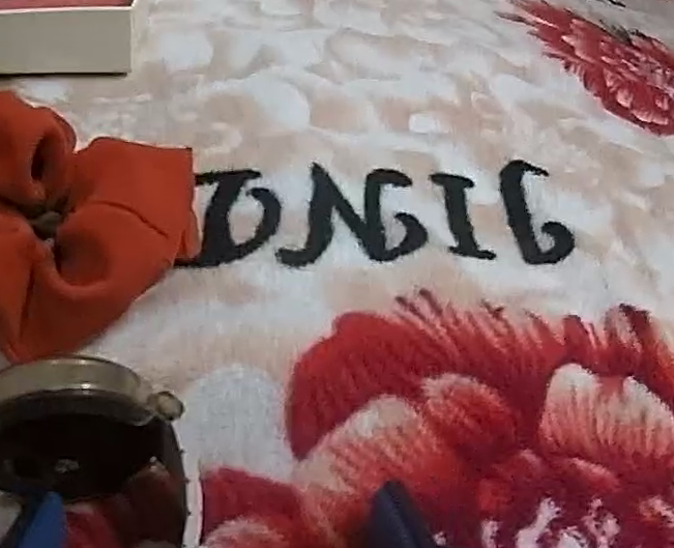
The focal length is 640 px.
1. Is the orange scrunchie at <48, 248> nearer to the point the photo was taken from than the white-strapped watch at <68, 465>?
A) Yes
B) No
B)
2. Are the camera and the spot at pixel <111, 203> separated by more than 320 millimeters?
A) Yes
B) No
B)
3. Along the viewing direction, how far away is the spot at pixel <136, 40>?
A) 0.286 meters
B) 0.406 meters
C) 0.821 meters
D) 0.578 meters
A)
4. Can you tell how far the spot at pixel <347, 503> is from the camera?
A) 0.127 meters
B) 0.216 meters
A)
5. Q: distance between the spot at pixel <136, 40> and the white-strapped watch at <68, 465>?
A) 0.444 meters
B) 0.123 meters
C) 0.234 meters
C)
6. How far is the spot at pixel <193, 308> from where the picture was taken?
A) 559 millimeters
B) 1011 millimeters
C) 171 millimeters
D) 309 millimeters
C)
